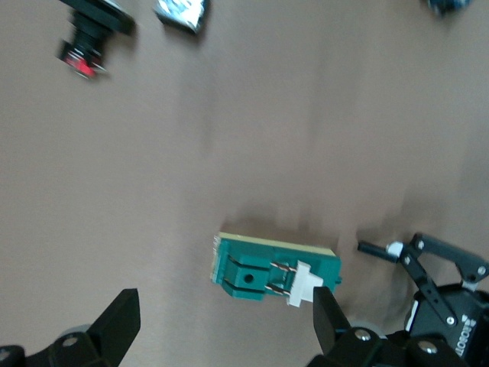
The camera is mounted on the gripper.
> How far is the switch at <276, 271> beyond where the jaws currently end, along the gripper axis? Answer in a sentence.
The switch at <276, 271> lies ahead of the gripper tips, along the gripper axis, by 10.3 cm.
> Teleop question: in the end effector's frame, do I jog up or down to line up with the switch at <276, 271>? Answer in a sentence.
For pointing at the switch at <276, 271>, the required vertical shift in gripper coordinates is down.
